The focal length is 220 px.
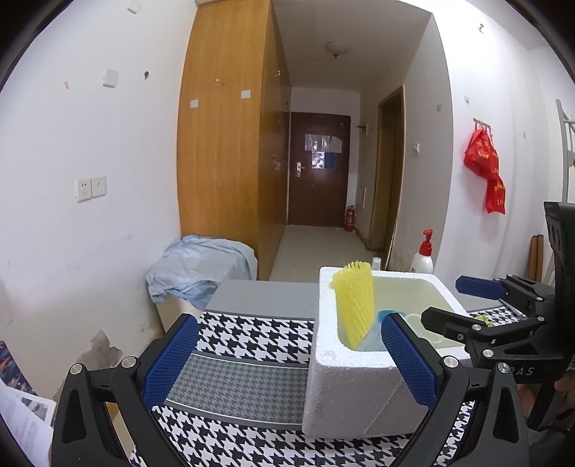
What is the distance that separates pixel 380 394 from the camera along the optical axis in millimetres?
150

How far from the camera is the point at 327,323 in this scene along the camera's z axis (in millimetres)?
191

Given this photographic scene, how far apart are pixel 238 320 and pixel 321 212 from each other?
3.650m

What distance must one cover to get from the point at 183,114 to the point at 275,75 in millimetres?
951

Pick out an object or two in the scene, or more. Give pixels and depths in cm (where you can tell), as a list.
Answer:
- white foam box [345, 392]: 15.2 cm
- yellow foam net [354, 305]

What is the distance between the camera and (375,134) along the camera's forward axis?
102.47 inches

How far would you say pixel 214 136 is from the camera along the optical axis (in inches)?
48.83

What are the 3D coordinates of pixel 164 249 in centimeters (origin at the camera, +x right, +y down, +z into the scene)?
(-81.3, -0.2, 127.9)

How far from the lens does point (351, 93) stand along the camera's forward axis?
311.4cm

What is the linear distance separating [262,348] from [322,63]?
3.265 metres

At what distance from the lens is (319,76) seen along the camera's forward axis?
8.649 ft

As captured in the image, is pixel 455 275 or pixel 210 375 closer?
pixel 210 375

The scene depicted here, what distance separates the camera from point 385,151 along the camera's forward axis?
2.430 metres

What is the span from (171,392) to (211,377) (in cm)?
7.2

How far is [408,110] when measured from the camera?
158.4 centimetres

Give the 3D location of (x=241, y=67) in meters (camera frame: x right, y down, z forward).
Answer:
(-0.311, -1.189, 1.053)

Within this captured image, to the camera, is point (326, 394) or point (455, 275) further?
point (455, 275)

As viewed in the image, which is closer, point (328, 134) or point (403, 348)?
point (403, 348)
